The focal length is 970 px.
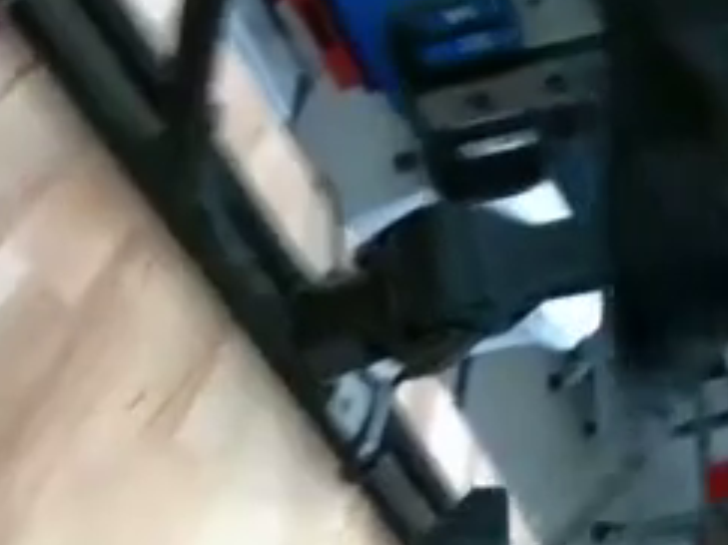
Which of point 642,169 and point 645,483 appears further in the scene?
point 645,483

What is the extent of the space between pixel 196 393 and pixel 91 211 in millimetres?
110

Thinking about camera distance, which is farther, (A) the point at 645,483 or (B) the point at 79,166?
(A) the point at 645,483

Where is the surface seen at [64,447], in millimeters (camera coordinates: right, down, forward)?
(-132, 80, 456)

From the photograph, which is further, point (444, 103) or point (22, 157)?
point (22, 157)

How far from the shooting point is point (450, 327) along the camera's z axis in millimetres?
565

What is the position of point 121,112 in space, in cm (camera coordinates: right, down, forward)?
(-12.3, -8.2, 54.4)

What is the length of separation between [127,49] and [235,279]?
0.449ft

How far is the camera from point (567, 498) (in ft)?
10.970

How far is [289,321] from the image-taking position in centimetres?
61.4

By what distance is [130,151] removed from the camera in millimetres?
550

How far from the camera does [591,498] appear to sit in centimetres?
357.1

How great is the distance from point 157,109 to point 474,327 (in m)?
0.215

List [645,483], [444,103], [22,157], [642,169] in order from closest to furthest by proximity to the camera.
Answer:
1. [642,169]
2. [444,103]
3. [22,157]
4. [645,483]

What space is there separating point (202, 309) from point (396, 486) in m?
0.200

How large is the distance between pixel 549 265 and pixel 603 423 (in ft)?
11.548

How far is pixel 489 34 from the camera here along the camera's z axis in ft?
0.841

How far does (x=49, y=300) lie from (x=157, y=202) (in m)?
0.105

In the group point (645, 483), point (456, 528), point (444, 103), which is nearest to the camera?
point (456, 528)

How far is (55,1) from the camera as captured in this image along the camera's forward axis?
53.1cm

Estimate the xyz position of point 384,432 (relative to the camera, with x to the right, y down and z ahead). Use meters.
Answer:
(0.017, 0.115, 0.690)

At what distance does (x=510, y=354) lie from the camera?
3311 mm

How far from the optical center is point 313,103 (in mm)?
2472
